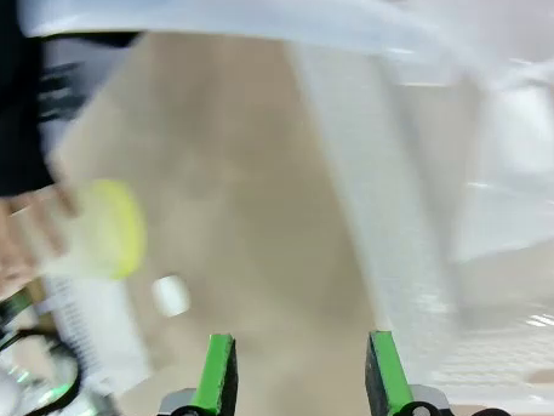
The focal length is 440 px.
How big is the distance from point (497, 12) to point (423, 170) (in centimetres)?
12.8

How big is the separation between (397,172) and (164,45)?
0.344 meters

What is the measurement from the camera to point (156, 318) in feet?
2.121

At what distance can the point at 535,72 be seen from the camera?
0.790 feet

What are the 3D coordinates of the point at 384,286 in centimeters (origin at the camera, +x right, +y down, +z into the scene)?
(6.7, 4.9, 26.5)

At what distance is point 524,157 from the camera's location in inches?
10.13

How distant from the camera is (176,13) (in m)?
0.136

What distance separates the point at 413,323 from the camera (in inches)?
10.88

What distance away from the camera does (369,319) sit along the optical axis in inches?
14.56

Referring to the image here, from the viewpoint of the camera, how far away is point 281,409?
0.481 m

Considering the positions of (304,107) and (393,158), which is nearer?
(393,158)

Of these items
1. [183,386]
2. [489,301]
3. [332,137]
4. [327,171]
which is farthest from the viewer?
[183,386]

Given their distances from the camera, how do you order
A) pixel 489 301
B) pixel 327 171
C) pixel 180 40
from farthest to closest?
pixel 180 40 > pixel 327 171 > pixel 489 301

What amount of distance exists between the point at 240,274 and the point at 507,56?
1.134 ft

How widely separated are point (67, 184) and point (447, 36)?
29.52 inches

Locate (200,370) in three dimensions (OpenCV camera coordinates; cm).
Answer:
(-11.1, 23.1, 59.2)

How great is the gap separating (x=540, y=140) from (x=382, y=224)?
0.395 ft

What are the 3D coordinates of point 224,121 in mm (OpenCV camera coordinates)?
(-54, -89, 447)

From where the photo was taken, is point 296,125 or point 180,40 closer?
point 296,125

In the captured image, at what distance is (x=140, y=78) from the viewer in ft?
1.789

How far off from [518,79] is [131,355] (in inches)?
26.92

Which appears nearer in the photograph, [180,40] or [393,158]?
[393,158]

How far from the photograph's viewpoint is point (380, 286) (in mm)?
262
